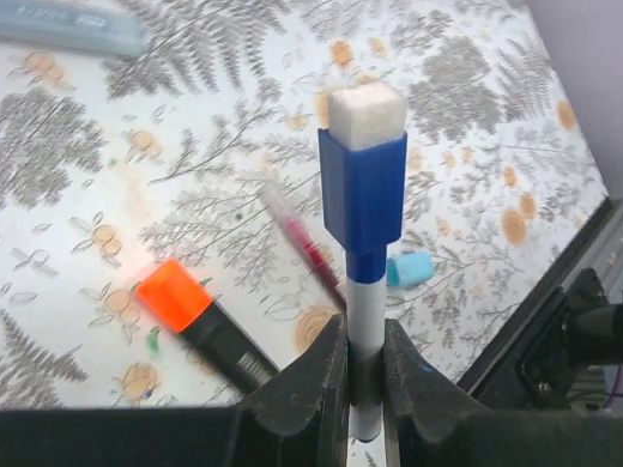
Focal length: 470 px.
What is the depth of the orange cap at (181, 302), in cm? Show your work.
Actual span ≈ 3.3 cm
Opposite edges: (152, 274), (197, 318)
Apparent span = √((197 − 152)² + (318 − 274)²) = 63 px
Depth = focal length × actual span ÷ apparent span = 470 × 3.3 ÷ 63 = 24.6 cm
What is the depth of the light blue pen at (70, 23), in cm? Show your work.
Actual span ≈ 2.2 cm
Opposite edges: (67, 47), (74, 5)
Apparent span = √((74 − 67)² + (47 − 5)²) = 43 px
Depth = focal length × actual span ÷ apparent span = 470 × 2.2 ÷ 43 = 24.0 cm
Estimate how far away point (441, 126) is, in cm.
44.0
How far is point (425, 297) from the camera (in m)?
0.388
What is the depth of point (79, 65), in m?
0.256
